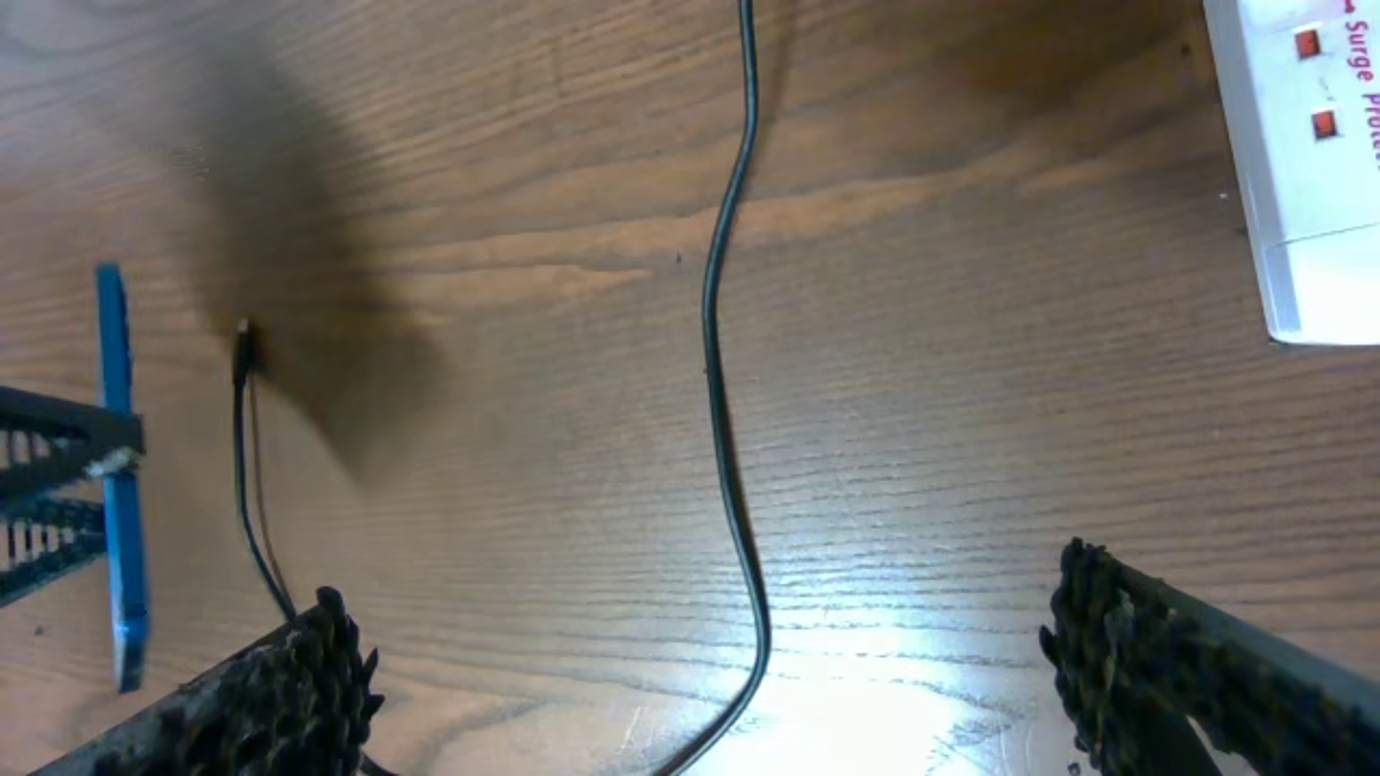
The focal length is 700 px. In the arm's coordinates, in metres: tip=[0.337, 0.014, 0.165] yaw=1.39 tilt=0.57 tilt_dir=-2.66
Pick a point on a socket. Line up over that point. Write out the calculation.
Socket: pixel (1299, 151)
Spot straight below the gripper: (861, 485)
Error right in the image ~ 0.118 m
Error up in the image ~ 0.099 m
Image right, in the arm's axes = (cos(yaw), sin(yaw)) = (cos(1.39), sin(1.39)) = (0.180, 0.984)
Image up, in the arm's axes = (-sin(yaw), cos(yaw)) = (-0.984, 0.180)
Move = error right * image right + error up * image up = 0.118 * (0.180, 0.984) + 0.099 * (-0.984, 0.180) = (-0.076, 0.134) m
New position = tip + move = (0.337, 0.014) + (-0.076, 0.134) = (0.261, 0.148) m
Distance to move = sqrt((-0.076)**2 + 0.134**2) = 0.154 m
Already lined up (within 0.02 m)? 0.154 >= 0.02, so no
